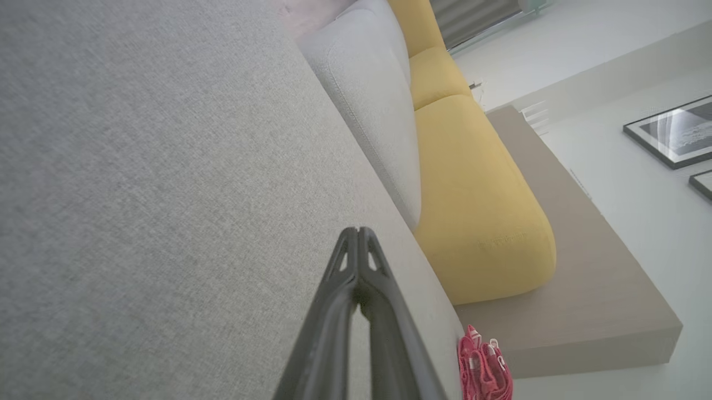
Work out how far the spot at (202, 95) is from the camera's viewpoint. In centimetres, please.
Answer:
Depth: 18.5 centimetres.
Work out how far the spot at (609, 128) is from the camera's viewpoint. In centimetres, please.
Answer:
Depth: 157.5 centimetres.
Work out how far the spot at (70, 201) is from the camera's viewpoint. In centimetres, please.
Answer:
Depth: 11.0 centimetres.
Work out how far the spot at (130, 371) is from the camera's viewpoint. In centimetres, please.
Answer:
Depth: 11.3 centimetres.
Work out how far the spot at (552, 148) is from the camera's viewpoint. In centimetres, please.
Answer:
Depth: 170.7 centimetres.
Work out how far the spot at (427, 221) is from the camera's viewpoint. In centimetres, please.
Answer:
Depth: 90.1 centimetres.
